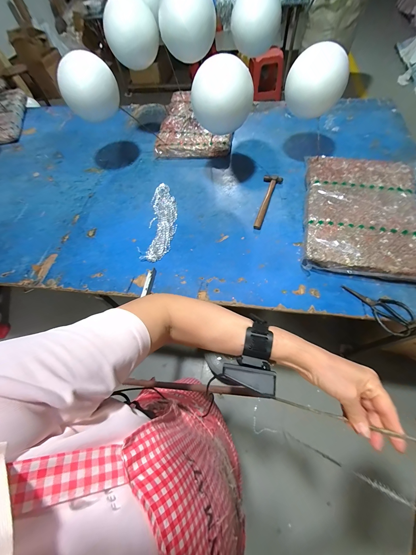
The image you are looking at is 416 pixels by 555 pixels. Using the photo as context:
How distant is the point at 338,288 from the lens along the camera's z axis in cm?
66.2

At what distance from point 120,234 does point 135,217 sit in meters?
0.096

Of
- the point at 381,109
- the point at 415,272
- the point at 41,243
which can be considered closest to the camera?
the point at 415,272

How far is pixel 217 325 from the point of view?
299 mm

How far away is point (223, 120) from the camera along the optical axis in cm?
73.1

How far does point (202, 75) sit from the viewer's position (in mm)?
664

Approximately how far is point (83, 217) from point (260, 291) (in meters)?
0.780

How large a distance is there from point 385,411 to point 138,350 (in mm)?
291

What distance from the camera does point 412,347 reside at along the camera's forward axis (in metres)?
1.022

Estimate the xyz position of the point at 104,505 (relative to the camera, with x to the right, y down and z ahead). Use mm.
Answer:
(-71, 156, 150)

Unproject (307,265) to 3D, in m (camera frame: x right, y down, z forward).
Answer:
(0.302, -0.037, 0.670)

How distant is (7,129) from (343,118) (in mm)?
2020

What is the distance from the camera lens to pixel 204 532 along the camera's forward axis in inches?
7.91

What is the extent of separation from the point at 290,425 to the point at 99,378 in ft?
3.985

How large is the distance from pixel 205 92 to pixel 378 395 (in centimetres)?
83.9

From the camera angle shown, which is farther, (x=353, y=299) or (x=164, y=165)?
(x=164, y=165)

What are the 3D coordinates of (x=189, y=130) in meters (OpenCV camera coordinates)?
(-0.089, -0.725, 1.080)

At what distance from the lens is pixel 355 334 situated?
96.6cm

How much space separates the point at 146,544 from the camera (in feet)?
0.494

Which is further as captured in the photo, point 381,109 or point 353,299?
point 381,109

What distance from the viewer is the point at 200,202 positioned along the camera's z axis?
2.890ft

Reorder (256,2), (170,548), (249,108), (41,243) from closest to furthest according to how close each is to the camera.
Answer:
(170,548)
(249,108)
(41,243)
(256,2)

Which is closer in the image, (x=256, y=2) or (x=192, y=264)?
(x=192, y=264)
